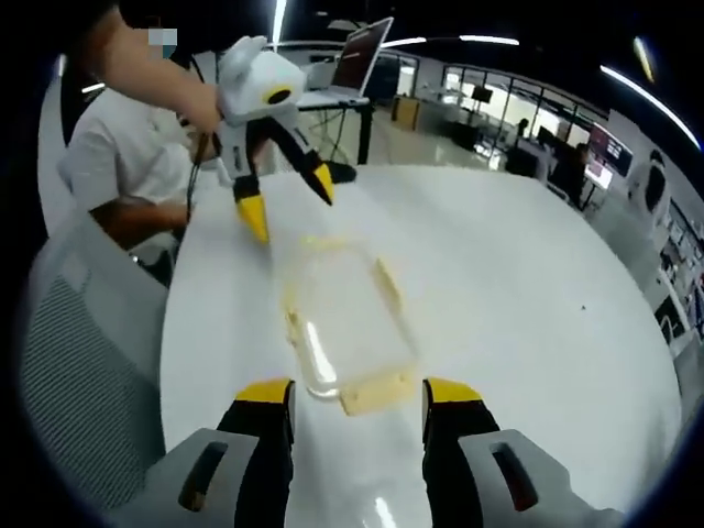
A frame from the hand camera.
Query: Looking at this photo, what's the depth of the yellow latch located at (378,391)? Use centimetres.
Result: It's about 18.0 centimeters away.
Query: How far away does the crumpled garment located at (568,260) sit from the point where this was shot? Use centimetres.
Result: This image doesn't seem to have a crumpled garment in it.
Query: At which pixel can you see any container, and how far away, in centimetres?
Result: (343,319), 22.8 centimeters
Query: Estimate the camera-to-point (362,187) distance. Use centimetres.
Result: Point (362,187) sits about 42.4 centimeters away.
